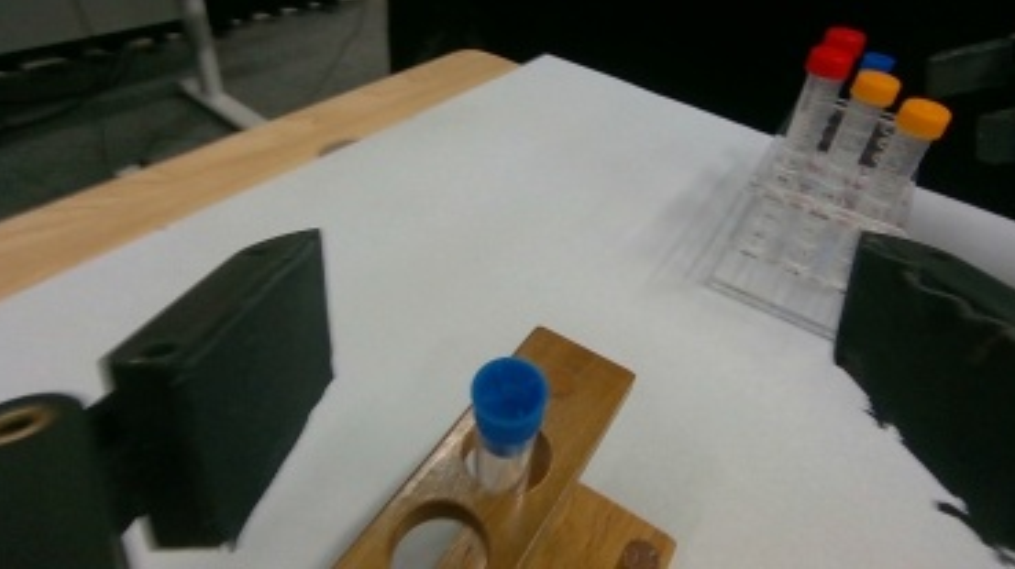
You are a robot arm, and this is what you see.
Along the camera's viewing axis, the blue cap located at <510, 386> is 0.13 m out.
